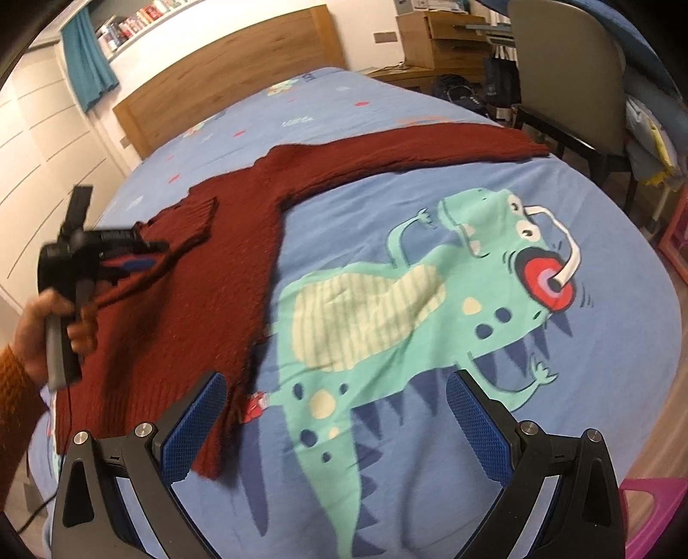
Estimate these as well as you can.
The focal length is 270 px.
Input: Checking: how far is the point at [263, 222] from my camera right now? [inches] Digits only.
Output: 11.0
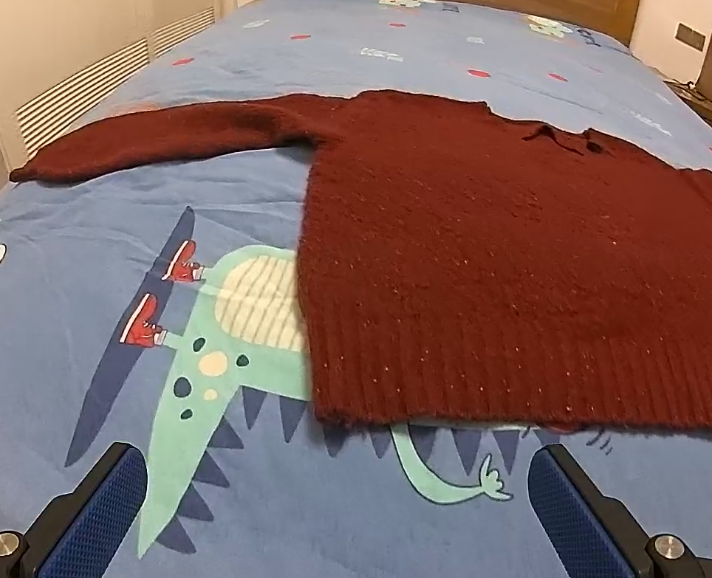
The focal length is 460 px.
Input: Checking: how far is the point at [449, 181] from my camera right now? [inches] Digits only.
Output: 13.5
